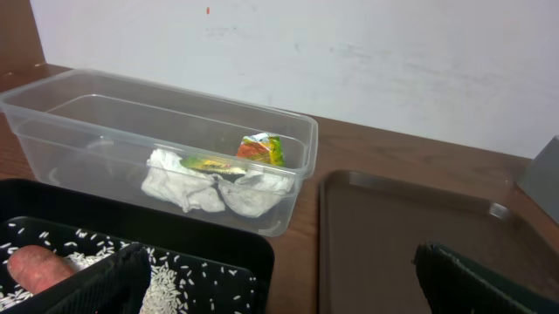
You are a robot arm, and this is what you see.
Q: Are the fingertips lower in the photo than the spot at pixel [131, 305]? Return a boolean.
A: False
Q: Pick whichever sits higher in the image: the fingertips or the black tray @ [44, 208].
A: The black tray @ [44, 208]
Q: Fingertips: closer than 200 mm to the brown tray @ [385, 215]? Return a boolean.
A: False
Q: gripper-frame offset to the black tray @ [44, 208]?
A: 229 mm left, 91 mm down, 150 mm forward
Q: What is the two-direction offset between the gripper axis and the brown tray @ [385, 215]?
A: 138 mm right, 162 mm down
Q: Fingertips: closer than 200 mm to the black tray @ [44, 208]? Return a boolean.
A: False
